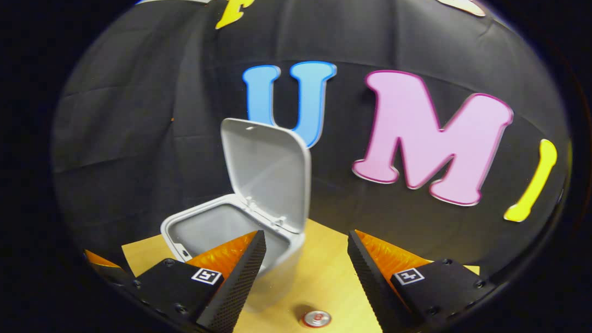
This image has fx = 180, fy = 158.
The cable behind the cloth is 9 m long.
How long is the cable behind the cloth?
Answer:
9 m
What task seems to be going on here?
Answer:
Probably putting a can in a bin
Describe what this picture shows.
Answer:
A gripper with two black and orange fingers is over a light wooden table with an open pale grey bin and a small round can-like object, in front of a dark cloth with large colourful letters.
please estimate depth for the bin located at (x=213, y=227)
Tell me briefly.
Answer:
Close to 14.4 inches.
